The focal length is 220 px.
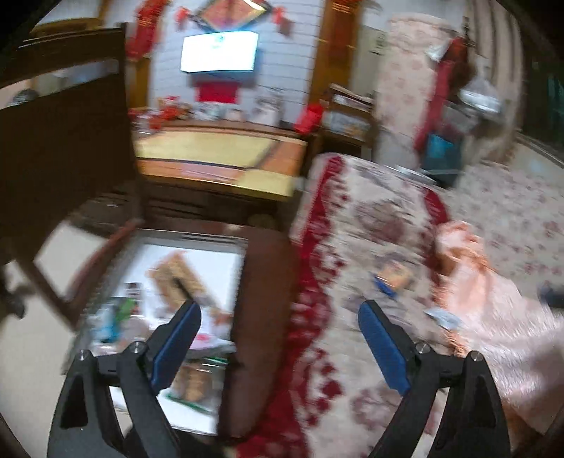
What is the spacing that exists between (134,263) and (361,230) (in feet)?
1.805

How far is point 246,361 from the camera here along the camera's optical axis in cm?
24.9

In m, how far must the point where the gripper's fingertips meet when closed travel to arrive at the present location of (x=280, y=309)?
0.206

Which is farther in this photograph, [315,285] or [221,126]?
[221,126]

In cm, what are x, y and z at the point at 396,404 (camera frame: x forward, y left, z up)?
(21.1, -16.7, -23.0)

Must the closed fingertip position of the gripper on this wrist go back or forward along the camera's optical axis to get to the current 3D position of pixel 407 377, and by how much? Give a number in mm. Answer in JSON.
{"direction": "back", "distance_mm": 73}

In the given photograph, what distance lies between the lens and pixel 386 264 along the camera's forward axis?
0.459m

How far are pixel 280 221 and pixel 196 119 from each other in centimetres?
186.2

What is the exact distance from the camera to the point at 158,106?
1.742 meters

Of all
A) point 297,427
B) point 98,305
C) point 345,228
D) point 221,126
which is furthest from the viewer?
point 221,126

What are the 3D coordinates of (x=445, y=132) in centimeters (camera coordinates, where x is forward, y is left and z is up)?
(67.2, -75.8, 50.7)

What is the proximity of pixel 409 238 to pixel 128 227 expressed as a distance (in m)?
0.755

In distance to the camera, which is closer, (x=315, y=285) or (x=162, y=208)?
(x=315, y=285)

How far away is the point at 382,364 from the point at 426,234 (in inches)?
24.22

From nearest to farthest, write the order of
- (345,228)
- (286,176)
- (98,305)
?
(98,305) < (345,228) < (286,176)

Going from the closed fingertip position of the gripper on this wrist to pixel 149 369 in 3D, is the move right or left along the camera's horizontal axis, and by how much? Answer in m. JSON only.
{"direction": "left", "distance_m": 0.047}

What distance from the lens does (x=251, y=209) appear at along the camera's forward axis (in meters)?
0.684

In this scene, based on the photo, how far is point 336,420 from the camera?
7.86 inches

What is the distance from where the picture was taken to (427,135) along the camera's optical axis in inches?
30.98

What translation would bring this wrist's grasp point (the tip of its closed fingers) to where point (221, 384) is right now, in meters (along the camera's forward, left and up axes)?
(0.087, 0.070, -0.138)

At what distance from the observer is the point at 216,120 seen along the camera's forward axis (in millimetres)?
1818

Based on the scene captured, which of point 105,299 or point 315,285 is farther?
point 315,285

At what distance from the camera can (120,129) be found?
0.307m

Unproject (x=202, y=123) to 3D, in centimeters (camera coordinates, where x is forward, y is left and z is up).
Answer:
(165.3, 68.6, 107.7)

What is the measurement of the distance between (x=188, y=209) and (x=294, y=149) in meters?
0.623

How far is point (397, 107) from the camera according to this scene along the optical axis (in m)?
1.113

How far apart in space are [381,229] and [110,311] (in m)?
0.636
